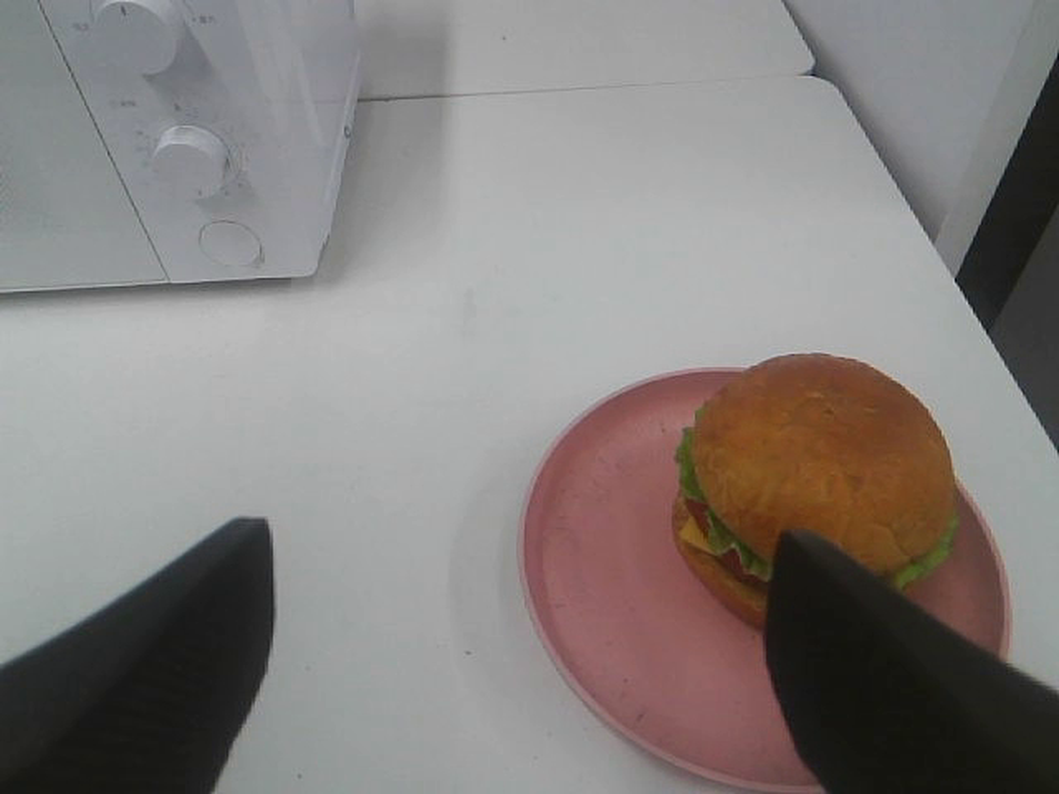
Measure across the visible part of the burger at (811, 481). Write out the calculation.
Actual span ≈ 10.5 cm
Edge pixels: (673, 517), (947, 447)
Span in pixels = √((947 - 673)² + (517 - 447)²) = 283 px
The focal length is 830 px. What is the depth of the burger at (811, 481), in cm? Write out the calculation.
Depth = focal length × actual span / span in pixels = 830 × 10.5 / 283 = 30.8 cm
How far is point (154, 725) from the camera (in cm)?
7.6
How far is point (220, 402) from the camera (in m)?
0.48
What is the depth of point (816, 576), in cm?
11.0
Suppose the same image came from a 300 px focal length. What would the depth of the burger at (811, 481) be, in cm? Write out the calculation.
Depth = focal length × actual span / span in pixels = 300 × 10.5 / 283 = 11.1 cm
